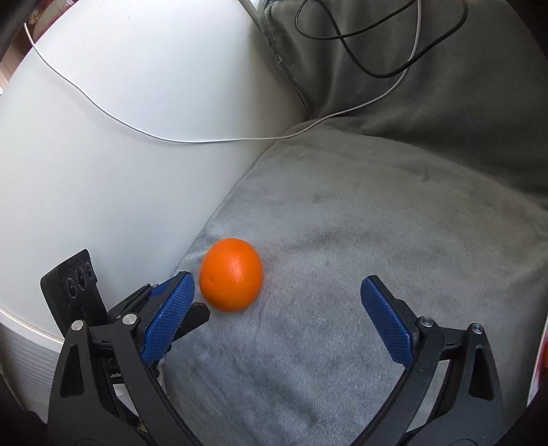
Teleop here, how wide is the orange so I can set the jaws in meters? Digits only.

0.061

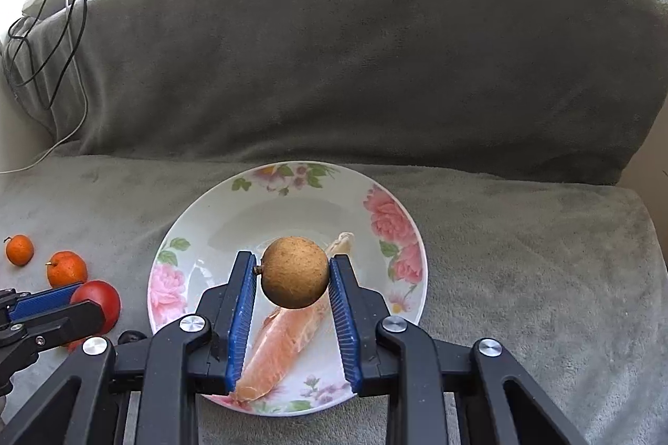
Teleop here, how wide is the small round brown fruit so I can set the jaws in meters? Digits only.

0.025

